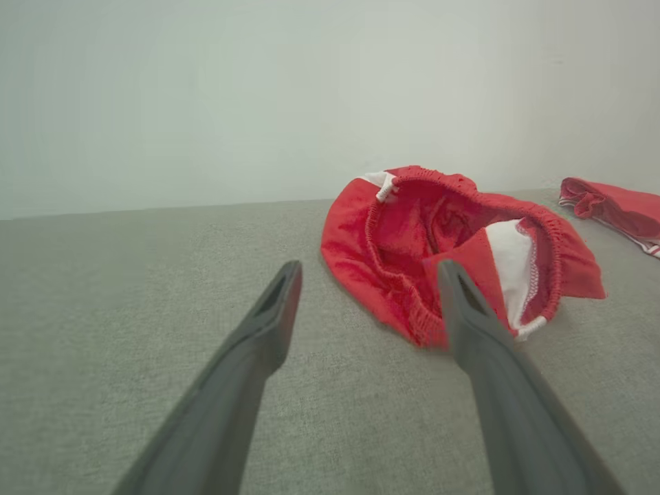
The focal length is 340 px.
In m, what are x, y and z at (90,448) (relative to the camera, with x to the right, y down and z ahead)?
(-0.122, 0.102, 0.172)

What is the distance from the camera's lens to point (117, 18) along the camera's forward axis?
0.46 m

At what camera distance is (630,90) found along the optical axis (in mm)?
664

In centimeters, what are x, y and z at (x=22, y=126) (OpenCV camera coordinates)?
(-42.5, -16.7, 49.4)

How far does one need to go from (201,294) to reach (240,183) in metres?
0.36

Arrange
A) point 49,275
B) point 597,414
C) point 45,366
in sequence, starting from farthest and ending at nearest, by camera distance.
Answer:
1. point 49,275
2. point 45,366
3. point 597,414

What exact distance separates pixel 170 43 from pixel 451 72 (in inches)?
17.35

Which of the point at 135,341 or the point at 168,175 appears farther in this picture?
the point at 168,175

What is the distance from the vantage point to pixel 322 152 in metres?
0.60

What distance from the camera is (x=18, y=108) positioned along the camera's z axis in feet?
1.59

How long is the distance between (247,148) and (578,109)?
26.67 inches

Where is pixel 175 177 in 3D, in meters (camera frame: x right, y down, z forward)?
(-0.246, -0.111, 0.566)

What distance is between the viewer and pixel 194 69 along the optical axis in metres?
0.51

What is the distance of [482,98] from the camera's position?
61.1 centimetres

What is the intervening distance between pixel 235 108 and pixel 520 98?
1.724 ft

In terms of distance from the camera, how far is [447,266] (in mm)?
103

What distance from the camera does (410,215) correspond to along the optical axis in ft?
0.93

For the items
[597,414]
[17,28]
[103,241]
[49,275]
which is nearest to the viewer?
[597,414]

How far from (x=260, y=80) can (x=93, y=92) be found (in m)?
0.23

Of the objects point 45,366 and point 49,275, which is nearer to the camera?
point 45,366

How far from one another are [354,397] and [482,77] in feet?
2.04

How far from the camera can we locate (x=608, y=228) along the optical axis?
0.39 m

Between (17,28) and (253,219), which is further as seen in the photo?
(17,28)
